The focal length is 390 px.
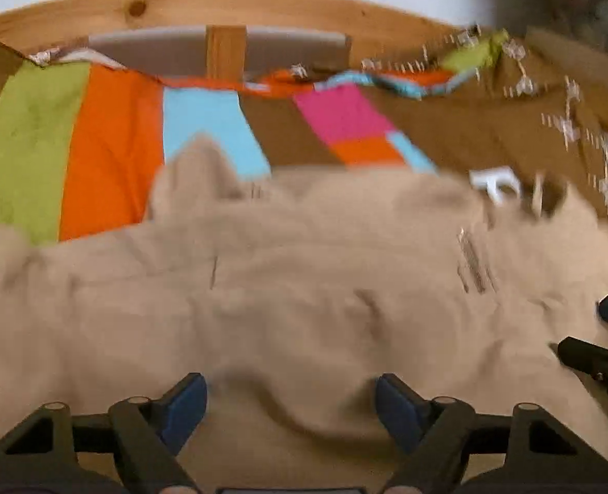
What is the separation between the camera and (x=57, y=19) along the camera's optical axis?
1.021 ft

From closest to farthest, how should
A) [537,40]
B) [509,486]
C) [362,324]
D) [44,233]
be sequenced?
[509,486], [362,324], [44,233], [537,40]

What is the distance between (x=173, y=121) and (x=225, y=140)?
0.206ft

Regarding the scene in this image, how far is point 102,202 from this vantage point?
260mm

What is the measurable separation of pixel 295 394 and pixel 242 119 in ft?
1.005

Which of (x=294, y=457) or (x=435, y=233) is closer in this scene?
(x=294, y=457)

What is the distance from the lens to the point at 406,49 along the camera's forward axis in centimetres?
49.3

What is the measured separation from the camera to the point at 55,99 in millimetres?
274

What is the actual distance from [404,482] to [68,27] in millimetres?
489

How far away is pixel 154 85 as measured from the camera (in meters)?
0.366

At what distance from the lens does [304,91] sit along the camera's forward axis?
0.444m

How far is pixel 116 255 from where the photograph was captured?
18.3cm

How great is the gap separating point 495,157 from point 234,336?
36.4 cm

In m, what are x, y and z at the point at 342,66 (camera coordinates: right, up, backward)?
(0.052, 0.246, -0.481)

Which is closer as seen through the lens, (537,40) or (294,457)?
(294,457)

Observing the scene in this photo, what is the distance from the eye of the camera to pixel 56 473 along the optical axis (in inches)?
2.06

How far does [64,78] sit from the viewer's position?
288 millimetres

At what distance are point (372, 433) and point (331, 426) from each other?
18 millimetres

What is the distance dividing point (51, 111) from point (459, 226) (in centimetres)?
34.2

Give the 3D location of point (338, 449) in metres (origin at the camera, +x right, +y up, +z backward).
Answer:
(0.015, -0.082, -0.142)

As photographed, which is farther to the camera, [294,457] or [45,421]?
[294,457]

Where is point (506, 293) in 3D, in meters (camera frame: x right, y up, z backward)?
(0.132, -0.027, -0.225)

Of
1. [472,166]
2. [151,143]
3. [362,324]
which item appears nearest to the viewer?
[362,324]
